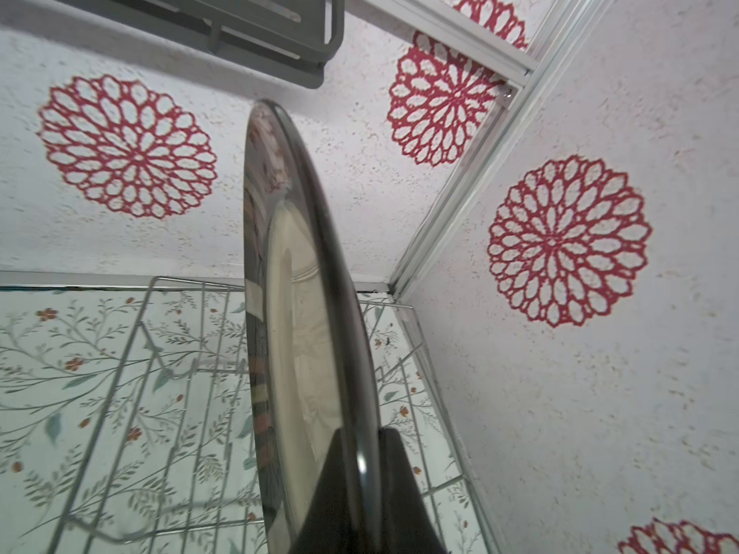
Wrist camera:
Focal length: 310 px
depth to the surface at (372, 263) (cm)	64.4
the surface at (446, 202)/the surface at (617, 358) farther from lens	surface at (446, 202)
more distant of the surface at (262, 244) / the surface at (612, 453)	surface at (612, 453)
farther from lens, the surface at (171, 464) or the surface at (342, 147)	surface at (342, 147)
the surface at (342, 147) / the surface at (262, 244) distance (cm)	32.1
